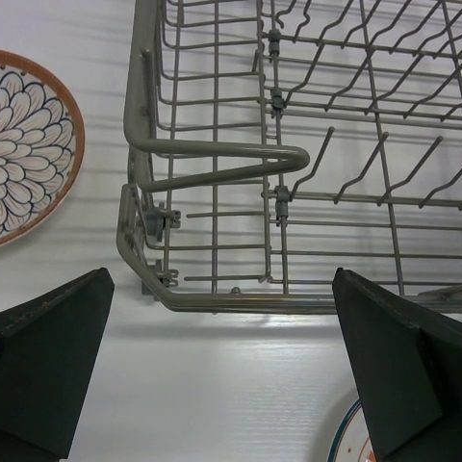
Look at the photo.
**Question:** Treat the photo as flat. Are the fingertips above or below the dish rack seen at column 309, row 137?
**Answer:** The fingertips appear below the dish rack seen at column 309, row 137 in the photo.

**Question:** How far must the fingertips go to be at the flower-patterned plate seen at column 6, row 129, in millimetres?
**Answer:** Distance is 331 mm.

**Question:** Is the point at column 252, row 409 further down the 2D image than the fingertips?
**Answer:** Yes.

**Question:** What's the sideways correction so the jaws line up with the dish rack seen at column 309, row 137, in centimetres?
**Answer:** 8.7 cm to the right, approximately.

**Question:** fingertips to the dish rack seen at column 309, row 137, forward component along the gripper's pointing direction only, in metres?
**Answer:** Around 0.258 m to go.

